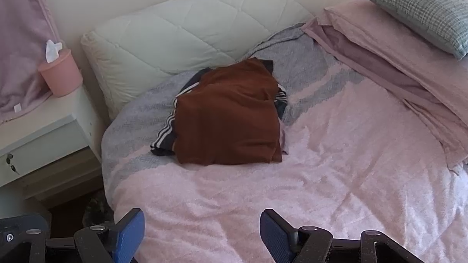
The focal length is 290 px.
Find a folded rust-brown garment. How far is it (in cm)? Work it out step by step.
Location: (227, 124)
Edge pixels: (175, 114), (275, 110)
Size in the image = √((275 - 175)² + (114 - 110)²) = 100 px
Physical size ≈ 25.0 cm
Distance from the camera = focal length · physical size / size in the image = 290 · 25.0 / 100 = 72.5 cm
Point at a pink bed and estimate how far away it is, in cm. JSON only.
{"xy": [339, 195], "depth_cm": 49.2}
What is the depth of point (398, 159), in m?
0.509
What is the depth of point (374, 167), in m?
0.519
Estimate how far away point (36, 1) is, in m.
0.862
